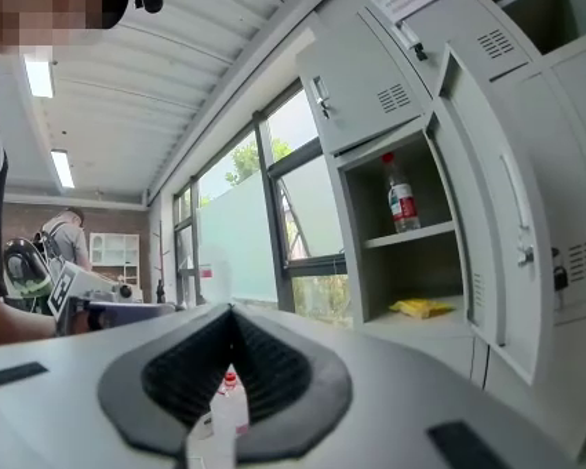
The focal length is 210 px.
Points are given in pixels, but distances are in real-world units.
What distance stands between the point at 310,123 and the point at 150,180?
3341mm

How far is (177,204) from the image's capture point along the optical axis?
140.29 inches

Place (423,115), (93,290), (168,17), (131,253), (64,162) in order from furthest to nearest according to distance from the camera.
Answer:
(131,253) > (64,162) > (168,17) > (423,115) > (93,290)

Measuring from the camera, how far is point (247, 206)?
2.165 m

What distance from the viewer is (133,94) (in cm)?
142.1

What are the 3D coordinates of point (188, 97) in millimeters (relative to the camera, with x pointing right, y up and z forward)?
(-1073, 1481, 1752)

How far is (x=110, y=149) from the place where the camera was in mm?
2088

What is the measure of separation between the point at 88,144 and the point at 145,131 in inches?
35.46

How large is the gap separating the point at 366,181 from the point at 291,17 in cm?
139.9

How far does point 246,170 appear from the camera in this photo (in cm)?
217.6

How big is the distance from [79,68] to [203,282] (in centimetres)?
224.1

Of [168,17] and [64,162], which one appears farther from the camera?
[64,162]

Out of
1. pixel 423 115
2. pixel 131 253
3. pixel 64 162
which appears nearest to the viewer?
pixel 423 115

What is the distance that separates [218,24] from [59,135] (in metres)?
2.469

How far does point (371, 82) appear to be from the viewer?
47.6 centimetres

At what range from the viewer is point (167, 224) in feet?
11.398

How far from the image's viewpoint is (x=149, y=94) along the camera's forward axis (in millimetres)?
1514

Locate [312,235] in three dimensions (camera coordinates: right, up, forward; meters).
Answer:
(0.155, -0.007, 1.698)

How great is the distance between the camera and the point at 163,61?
48.46 inches

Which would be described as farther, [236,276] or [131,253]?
[131,253]

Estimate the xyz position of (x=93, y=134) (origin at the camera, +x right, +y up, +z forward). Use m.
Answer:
(-2.480, 1.233, 1.671)

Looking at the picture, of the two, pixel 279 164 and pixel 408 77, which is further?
pixel 279 164

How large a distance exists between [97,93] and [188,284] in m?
3.176
